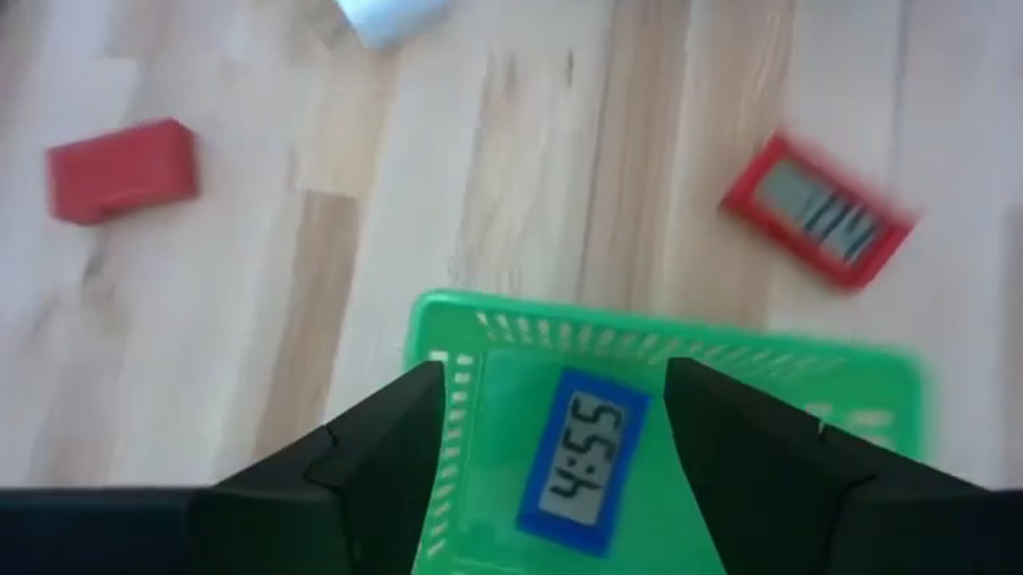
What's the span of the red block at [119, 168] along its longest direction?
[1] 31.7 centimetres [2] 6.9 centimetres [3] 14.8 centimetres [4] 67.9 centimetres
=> [2]
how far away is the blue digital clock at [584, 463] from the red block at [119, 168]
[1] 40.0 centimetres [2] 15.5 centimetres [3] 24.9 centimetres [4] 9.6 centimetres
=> [3]
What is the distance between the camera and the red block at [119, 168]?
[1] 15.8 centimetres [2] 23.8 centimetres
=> [2]
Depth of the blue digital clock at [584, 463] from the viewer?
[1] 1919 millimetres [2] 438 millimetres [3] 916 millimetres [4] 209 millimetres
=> [4]
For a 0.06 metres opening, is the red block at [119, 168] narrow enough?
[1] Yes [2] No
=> [1]
